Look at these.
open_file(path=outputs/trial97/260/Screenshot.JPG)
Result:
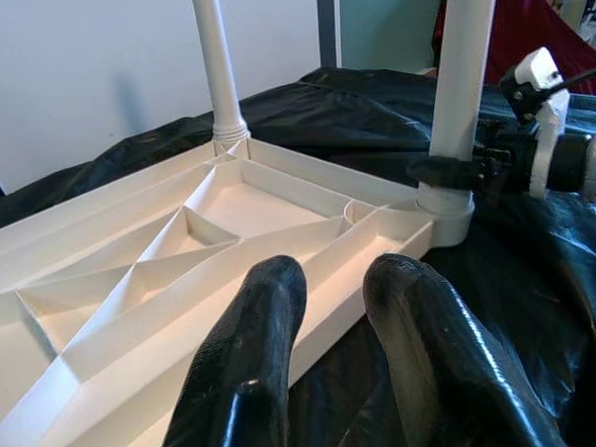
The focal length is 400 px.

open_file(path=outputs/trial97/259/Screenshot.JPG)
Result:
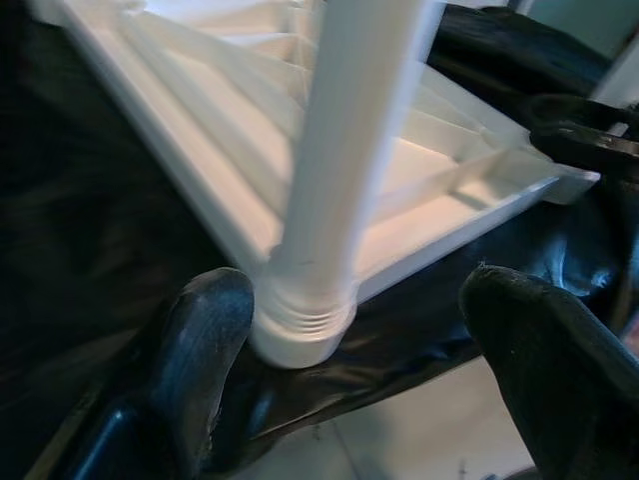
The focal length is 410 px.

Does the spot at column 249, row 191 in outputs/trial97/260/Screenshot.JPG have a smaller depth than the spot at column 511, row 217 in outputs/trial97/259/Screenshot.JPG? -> Nope
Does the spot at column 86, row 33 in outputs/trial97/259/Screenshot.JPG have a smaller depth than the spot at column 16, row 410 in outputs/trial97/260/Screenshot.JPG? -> Nope
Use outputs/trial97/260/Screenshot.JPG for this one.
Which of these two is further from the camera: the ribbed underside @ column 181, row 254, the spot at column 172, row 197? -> spot at column 172, row 197
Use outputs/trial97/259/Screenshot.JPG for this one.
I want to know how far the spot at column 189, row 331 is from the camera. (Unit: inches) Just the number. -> 2.7
